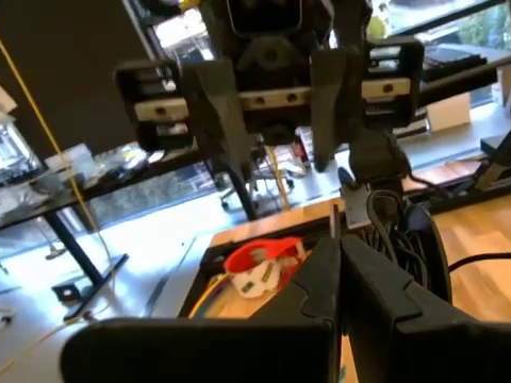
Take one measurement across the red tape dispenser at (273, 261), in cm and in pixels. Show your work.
True size: about 12.4 cm
Endpoints: (231, 278), (304, 249)
Apparent size = sqrt((304 - 231)^2 + (278 - 249)^2) = 79 px
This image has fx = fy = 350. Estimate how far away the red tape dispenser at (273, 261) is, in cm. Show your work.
Distance from the camera = focal length * true size / apparent size = 350 * 12.4 / 79 = 54.9 cm
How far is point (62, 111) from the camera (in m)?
3.095
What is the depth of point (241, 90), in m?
0.216
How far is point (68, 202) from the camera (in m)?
1.998
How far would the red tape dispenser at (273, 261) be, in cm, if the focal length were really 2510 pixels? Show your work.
Distance from the camera = focal length * true size / apparent size = 2510 * 12.4 / 79 = 394.0 cm
